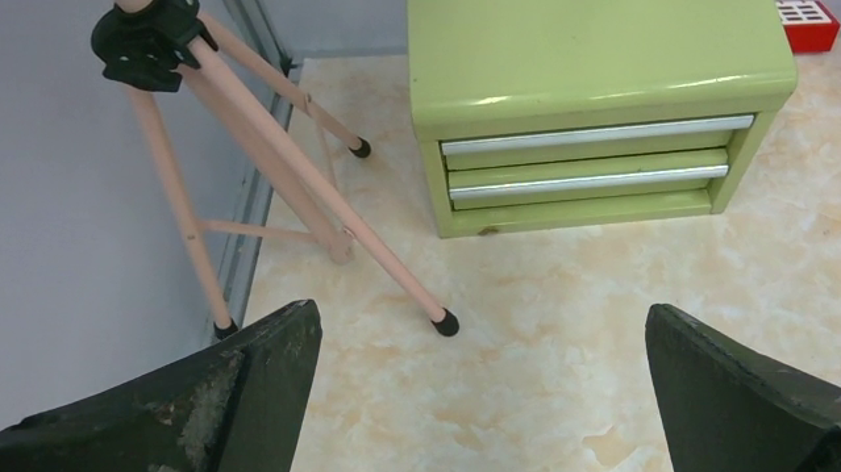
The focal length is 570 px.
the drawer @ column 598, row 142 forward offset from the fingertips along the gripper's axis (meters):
0.277
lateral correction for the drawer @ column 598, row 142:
right
